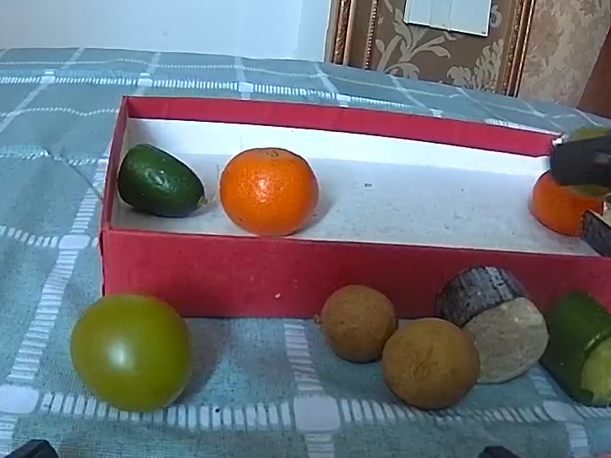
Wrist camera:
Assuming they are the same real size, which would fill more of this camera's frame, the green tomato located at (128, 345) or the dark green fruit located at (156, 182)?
The green tomato.

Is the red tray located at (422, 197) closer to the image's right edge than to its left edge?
Yes.

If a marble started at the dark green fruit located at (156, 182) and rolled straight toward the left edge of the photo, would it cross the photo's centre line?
No.

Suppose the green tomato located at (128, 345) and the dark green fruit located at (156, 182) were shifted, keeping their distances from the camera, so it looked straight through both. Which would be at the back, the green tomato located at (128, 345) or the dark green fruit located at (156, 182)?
The dark green fruit.

